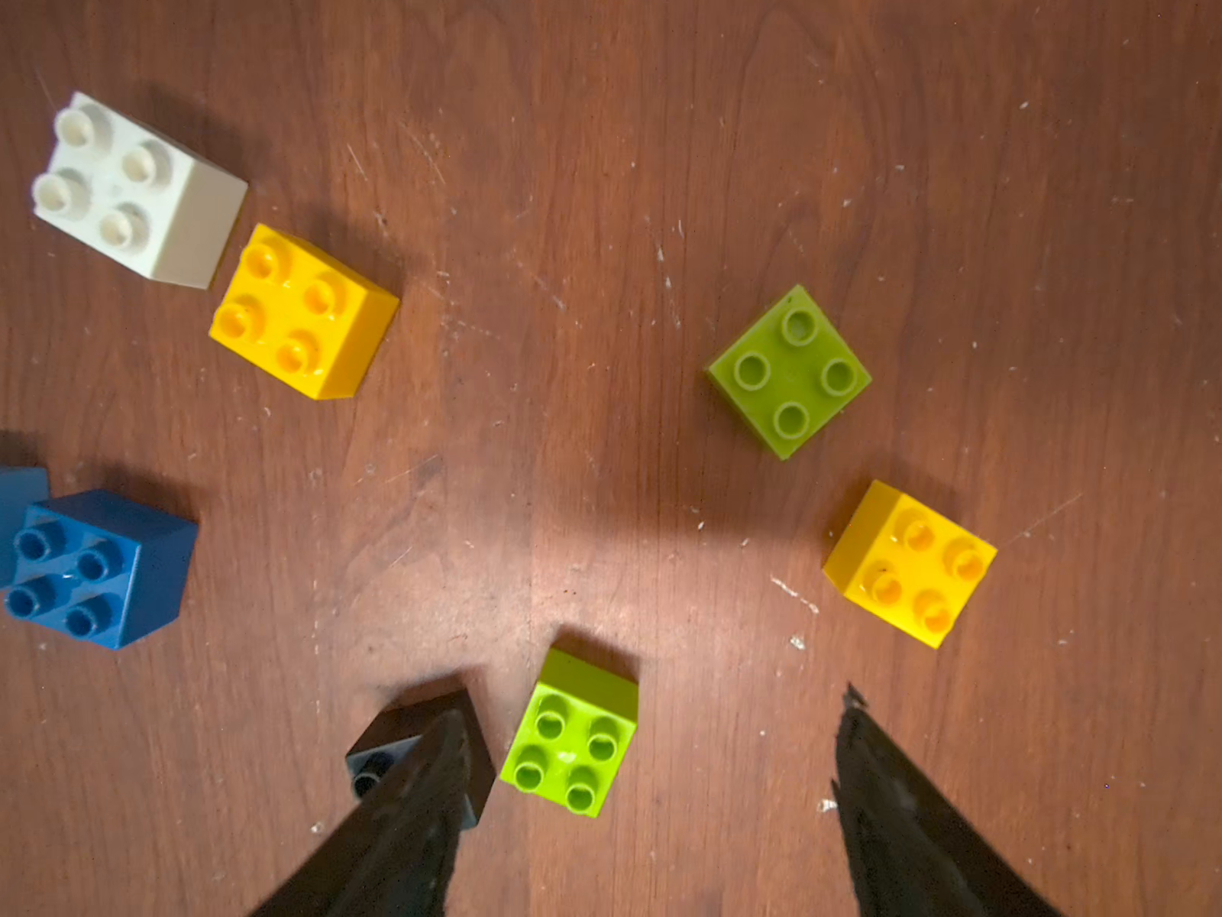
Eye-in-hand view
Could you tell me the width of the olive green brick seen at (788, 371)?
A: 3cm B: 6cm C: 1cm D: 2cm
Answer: A
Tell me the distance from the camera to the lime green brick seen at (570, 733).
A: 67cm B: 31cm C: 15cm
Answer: C
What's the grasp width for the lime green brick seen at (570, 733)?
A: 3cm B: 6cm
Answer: A
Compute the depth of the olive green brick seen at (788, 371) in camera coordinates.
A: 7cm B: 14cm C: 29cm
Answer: B
